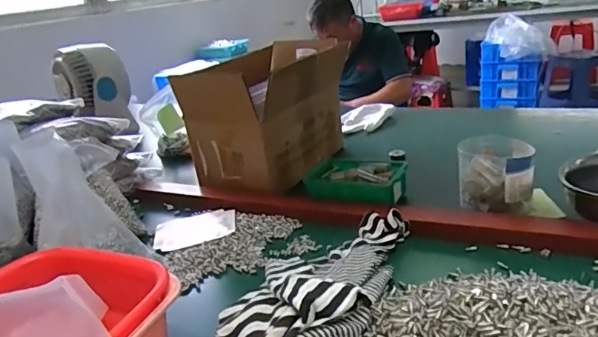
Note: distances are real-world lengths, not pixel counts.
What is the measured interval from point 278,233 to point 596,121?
0.694 metres

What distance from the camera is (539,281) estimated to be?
0.503m

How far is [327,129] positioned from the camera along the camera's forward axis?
37.24 inches

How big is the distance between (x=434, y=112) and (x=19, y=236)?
851mm

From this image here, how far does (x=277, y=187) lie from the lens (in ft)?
2.572

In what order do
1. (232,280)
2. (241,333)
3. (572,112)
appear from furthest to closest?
(572,112)
(232,280)
(241,333)

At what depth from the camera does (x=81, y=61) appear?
1.183 meters

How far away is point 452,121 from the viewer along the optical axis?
3.565 ft

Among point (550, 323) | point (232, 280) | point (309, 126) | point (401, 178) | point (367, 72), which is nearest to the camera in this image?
point (550, 323)

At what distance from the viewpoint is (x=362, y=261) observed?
559 mm

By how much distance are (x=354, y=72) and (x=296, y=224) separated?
141.0 cm

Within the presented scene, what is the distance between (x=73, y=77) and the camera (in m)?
1.177

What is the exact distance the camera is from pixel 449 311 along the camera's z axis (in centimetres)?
46.9

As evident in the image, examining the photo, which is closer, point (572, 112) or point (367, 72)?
point (572, 112)

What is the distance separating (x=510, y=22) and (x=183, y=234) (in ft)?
7.945

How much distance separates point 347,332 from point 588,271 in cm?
28.7

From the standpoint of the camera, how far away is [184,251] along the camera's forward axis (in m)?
0.688

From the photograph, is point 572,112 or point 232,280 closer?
point 232,280

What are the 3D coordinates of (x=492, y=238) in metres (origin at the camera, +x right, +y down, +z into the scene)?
(0.247, 0.090, 0.618)

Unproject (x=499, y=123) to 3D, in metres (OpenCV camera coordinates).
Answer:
(0.428, -0.097, 1.038)

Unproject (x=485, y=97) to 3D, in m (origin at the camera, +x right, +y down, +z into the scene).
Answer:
(1.038, -0.395, 2.695)

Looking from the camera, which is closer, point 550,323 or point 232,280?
point 550,323

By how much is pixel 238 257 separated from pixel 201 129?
27.4 centimetres
